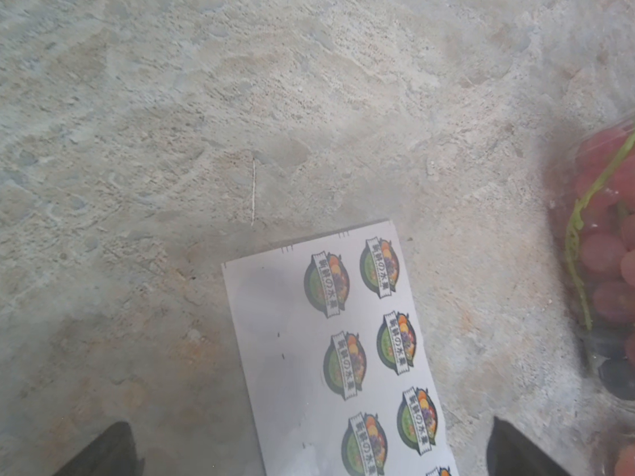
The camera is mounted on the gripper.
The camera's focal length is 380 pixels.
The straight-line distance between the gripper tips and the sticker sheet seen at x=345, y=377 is 47 millimetres.
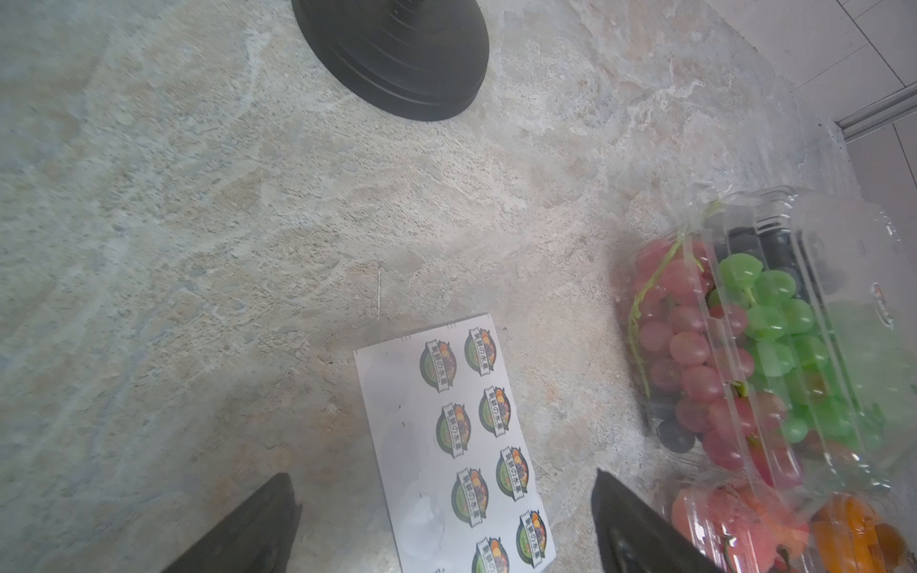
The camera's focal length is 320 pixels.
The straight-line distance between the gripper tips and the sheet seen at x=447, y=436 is 52 millimetres.
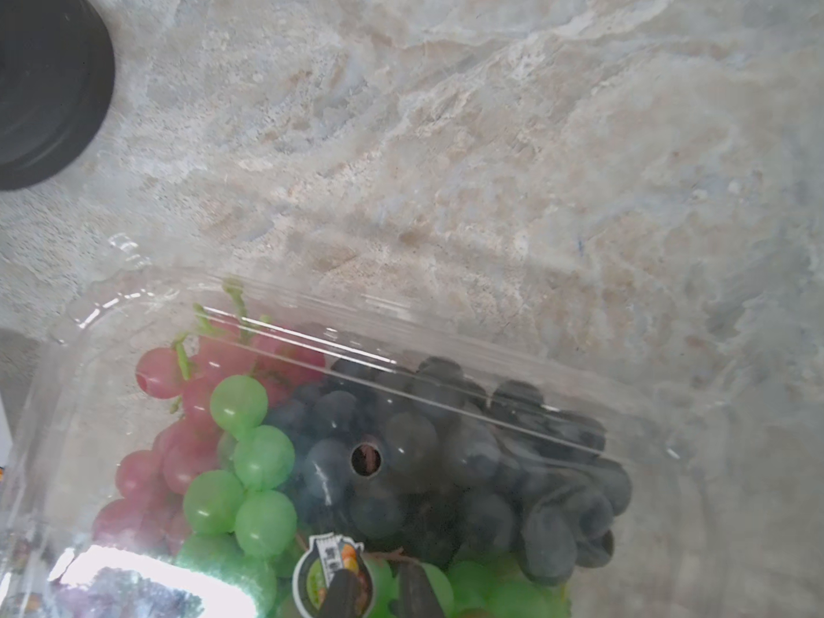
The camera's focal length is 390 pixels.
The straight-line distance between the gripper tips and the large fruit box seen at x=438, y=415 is 51 millimetres.
